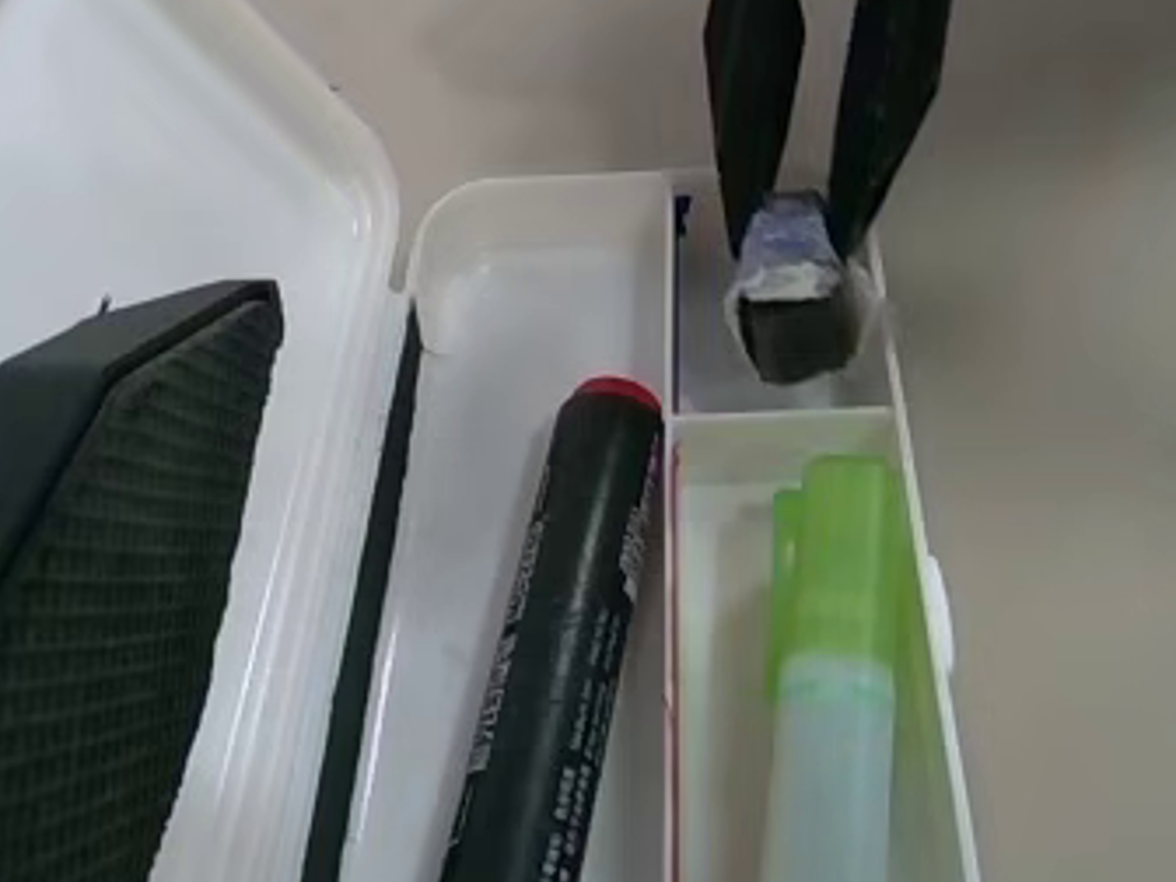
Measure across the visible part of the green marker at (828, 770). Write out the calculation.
Actual size ≈ 1.5 cm
Endpoints: (770, 767), (889, 774)
Apparent size = sqrt((889 - 770)^2 + (774 - 767)^2) = 119 px
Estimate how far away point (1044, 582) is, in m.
0.220
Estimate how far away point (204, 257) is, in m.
0.222
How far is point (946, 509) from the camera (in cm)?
23.2
